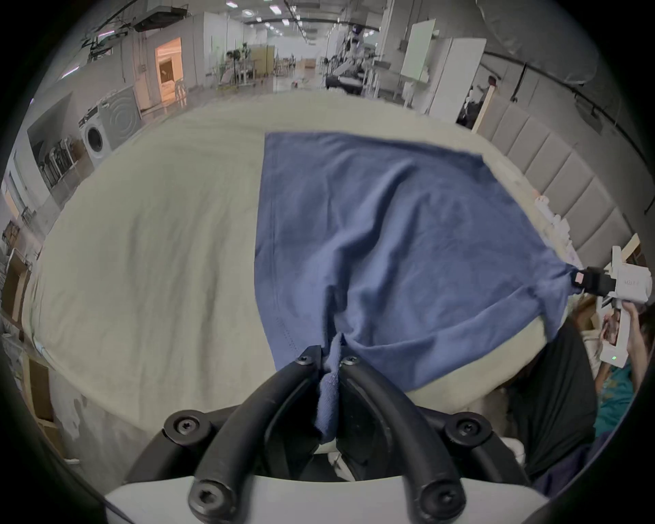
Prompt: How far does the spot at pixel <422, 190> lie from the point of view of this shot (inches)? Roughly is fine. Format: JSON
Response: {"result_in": 11}

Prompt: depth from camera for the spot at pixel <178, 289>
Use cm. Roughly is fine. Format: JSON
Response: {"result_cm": 15}

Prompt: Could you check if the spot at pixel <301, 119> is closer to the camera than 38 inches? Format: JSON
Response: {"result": true}

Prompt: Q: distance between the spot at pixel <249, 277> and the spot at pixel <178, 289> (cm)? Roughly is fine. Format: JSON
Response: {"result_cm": 8}

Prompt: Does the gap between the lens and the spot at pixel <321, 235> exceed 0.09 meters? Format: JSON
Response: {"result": true}

